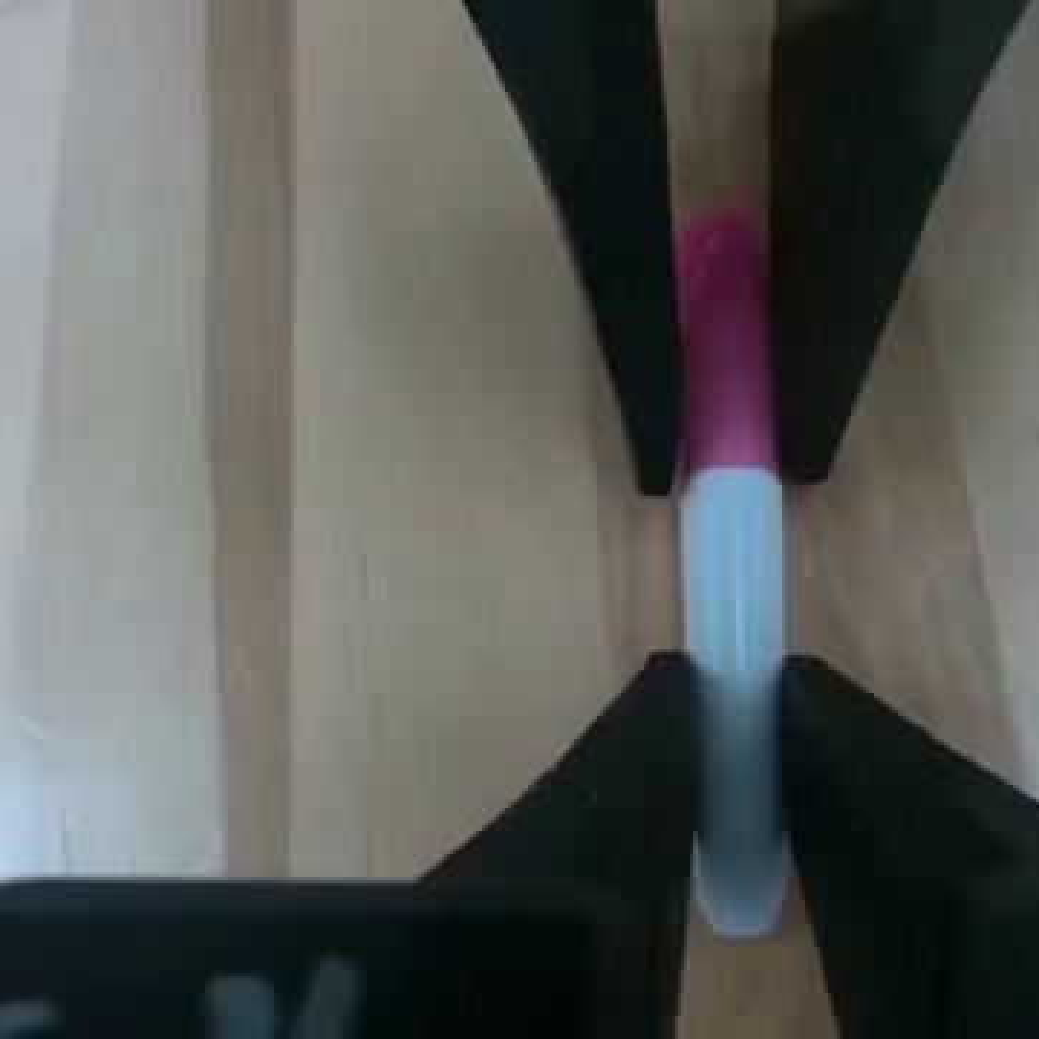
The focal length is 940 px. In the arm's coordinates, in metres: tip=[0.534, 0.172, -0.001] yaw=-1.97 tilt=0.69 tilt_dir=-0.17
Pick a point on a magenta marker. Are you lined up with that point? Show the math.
Magenta marker: at (731, 494)
Going straight down, the gripper lands at: (735, 681)
Error right in the image ≈ 0.000 m
Error up in the image ≈ 0.020 m
Image right, in the arm's axes = (cos(yaw), sin(yaw)) = (cos(-1.97), sin(-1.97)) = (-0.389, -0.921)
Image up, in the arm's axes = (-sin(yaw), cos(yaw)) = (0.921, -0.389)
Move = error right × image right + error up × image up = 0.000 × (-0.389, -0.921) + 0.020 × (0.921, -0.389) = (0.018, -0.008) m
New position = tip + move = (0.534, 0.172) + (0.018, -0.008) = (0.552, 0.164) m
Distance to move = √(0.018² + (-0.008)²) = 0.01970 m
Lined up (within 0.02 m)? 0.01970 < 0.02, so yes
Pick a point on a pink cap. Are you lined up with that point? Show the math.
Pink cap: at (717, 243)
Going straight down, the gripper lands at: (735, 681)
Error right in the image ≈ -0.001 m
Error up in the image ≈ 0.057 m
Image right, in the arm's axes = (cos(yaw), sin(yaw)) = (cos(-1.97), sin(-1.97)) = (-0.389, -0.921)
Image up, in the arm's axes = (-sin(yaw), cos(yaw)) = (0.921, -0.389)
Move = error right × image right + error up × image up = -0.001 × (-0.389, -0.921) + 0.057 × (0.921, -0.389) = (0.053, -0.021) m
New position = tip + move = (0.534, 0.172) + (0.053, -0.021) = (0.587, 0.151) m
Distance to move = √(0.053² + (-0.021)²) = 0.057 m
Lined up (within 0.02 m)? 0.057 ≥ 0.02, so no
